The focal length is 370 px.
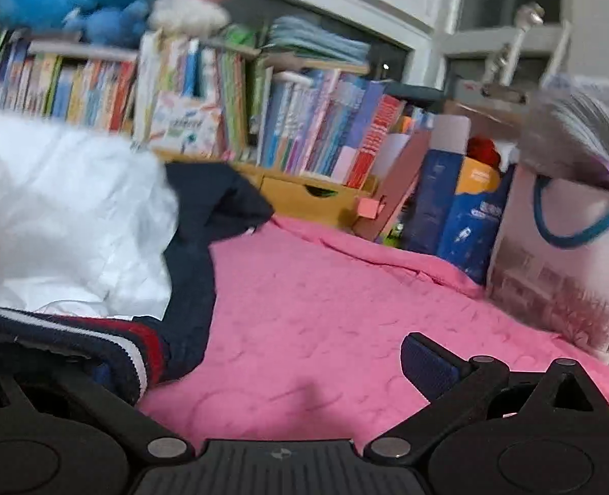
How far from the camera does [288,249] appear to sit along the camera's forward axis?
0.52 metres

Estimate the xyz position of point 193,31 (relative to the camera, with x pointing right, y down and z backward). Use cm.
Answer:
(-19.2, -38.3, -58.3)

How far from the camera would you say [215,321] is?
27.4 centimetres

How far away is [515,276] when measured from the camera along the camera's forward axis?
1.561 ft

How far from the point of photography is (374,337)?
31.5 centimetres

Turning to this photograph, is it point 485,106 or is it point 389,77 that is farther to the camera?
point 389,77

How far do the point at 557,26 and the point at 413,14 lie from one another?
0.39 meters

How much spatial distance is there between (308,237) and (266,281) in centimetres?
22.7

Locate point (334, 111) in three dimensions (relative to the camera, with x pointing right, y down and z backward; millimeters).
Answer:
(60, -259, -700)

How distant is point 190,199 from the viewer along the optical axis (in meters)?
0.40

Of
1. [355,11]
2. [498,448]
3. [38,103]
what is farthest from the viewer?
[355,11]

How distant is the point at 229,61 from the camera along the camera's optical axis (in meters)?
0.63

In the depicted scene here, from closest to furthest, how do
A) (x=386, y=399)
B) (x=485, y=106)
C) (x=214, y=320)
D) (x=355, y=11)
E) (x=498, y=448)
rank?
1. (x=498, y=448)
2. (x=386, y=399)
3. (x=214, y=320)
4. (x=485, y=106)
5. (x=355, y=11)

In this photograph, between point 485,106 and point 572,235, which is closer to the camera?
point 572,235

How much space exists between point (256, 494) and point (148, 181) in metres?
0.37

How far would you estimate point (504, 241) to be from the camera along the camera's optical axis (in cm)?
50.1

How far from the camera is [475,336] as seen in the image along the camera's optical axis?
37.2 centimetres

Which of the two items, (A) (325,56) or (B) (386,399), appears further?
(A) (325,56)

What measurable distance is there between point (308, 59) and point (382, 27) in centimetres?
31.2

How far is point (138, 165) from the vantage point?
0.38 metres

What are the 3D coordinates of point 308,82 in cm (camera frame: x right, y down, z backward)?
(1.1, -29.6, -64.6)

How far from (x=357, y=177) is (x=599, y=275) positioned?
19.80 inches

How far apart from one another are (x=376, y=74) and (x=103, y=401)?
0.97 meters
